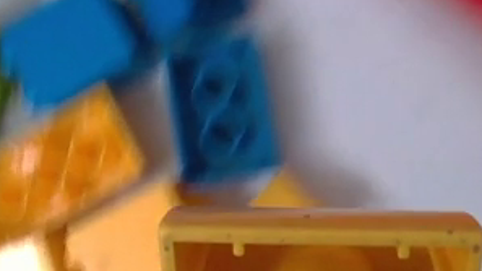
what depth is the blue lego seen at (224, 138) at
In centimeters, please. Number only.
21.4
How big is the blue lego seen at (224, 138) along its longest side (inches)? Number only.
1.9
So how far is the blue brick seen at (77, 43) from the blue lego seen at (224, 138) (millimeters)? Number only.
57
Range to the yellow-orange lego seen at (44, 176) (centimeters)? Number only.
21.8
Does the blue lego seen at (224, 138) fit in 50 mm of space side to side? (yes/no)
yes
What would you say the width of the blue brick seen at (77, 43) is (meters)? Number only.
0.043
